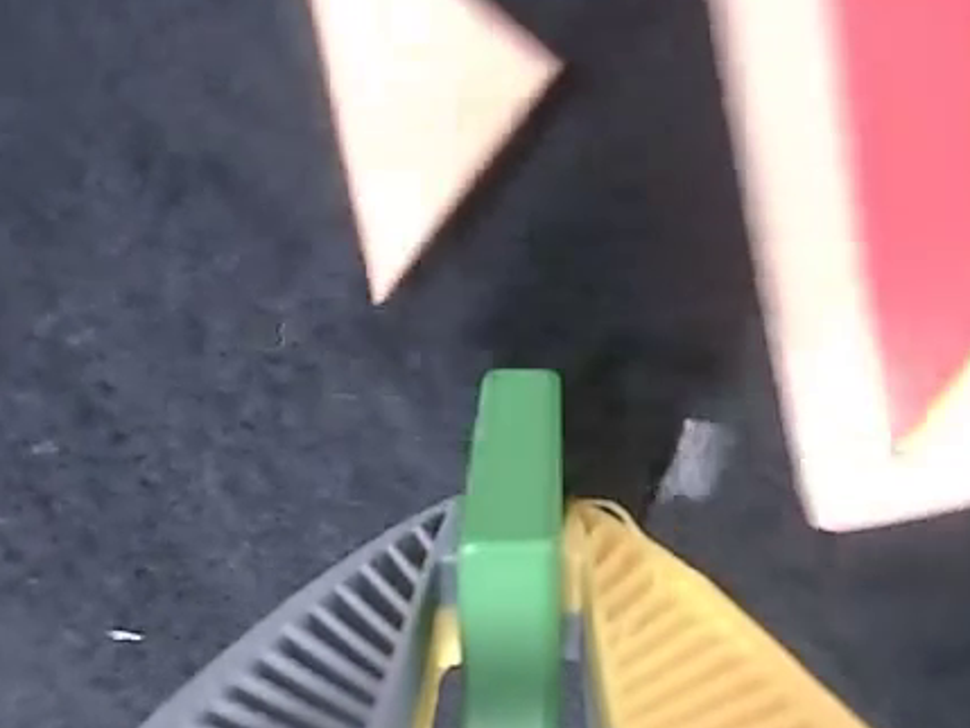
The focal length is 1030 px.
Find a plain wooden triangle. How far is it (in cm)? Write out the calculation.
Position in the image: (412, 71)
Edge pixels: (323, 77), (529, 34)
Apparent size = √((529 − 323)² + (77 − 34)²) = 210 px
Actual size ≈ 2.4 cm
Depth = focal length × actual size ÷ apparent size = 1030 × 2.4 ÷ 210 = 11.8 cm
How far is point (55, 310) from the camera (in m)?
0.13
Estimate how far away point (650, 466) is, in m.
0.14
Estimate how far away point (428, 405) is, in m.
0.14
